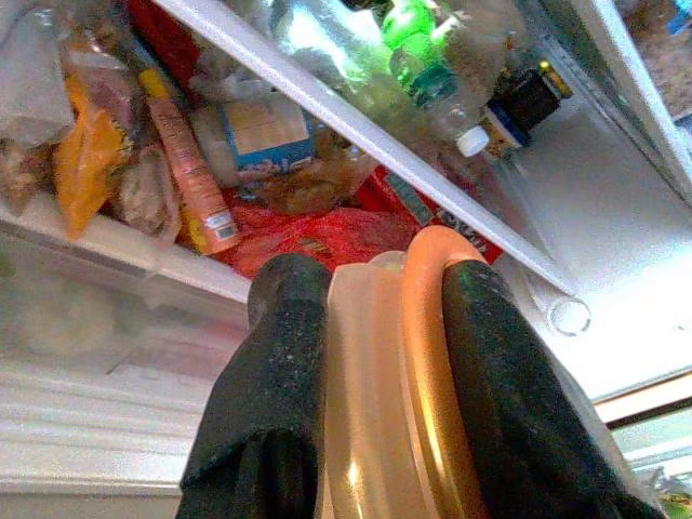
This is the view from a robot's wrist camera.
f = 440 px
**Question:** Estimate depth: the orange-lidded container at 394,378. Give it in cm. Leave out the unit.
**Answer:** 7.3

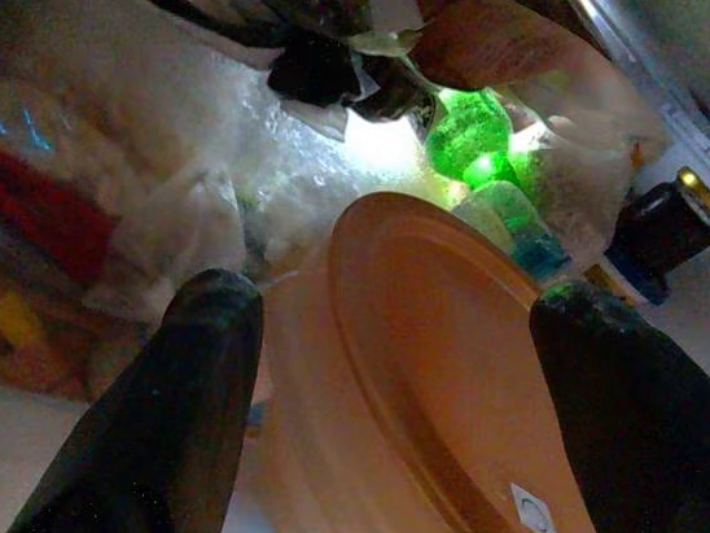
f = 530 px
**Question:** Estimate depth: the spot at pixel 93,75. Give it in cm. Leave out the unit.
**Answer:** 31.5

